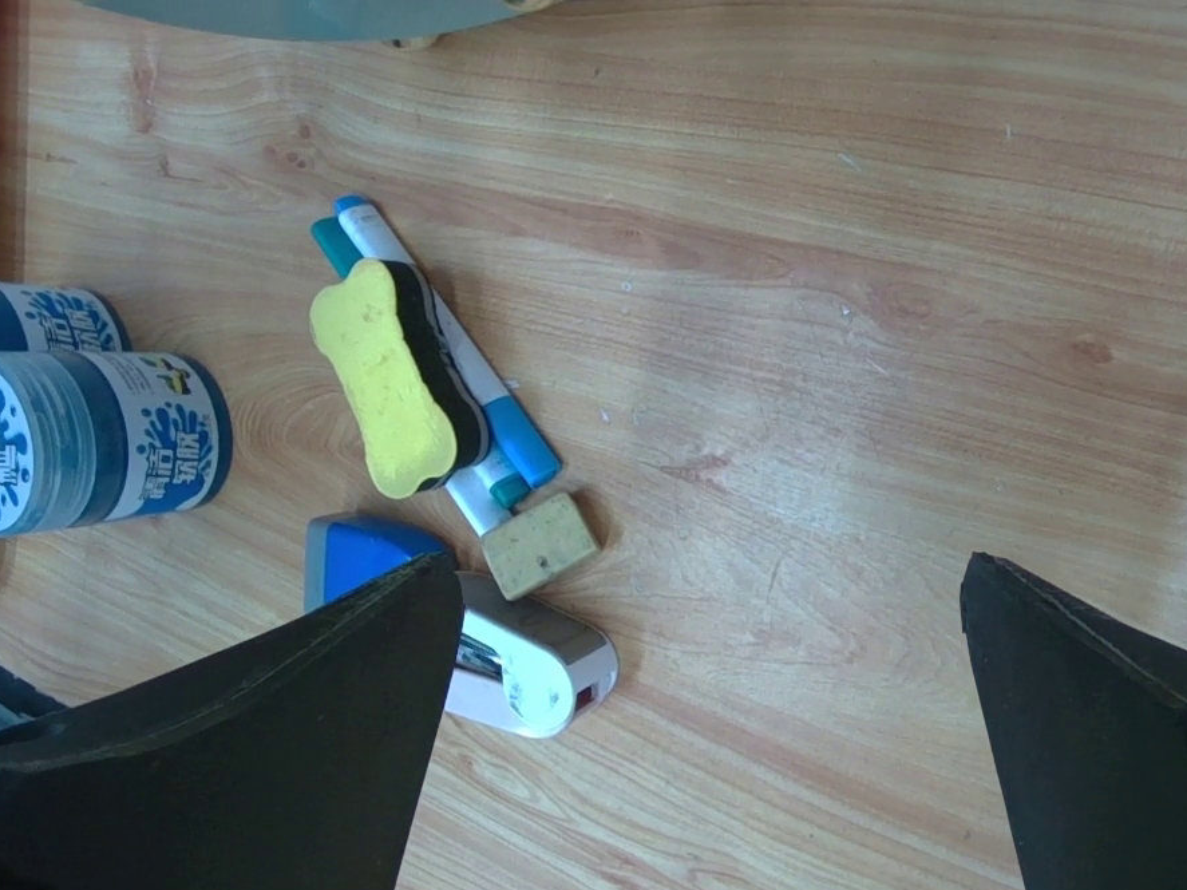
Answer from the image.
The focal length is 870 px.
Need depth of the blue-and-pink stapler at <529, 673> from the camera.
Looks like 26.0 centimeters.
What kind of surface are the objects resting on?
A light wood-grain tabletop
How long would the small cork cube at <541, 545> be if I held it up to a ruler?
About 3.3 centimeters, I think.
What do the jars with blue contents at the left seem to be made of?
They seem to be made of clear plastic.
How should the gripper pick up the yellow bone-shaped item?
Grip it gently across its narrow middle and lift it straight up so the markers beneath it aren't dragged along.
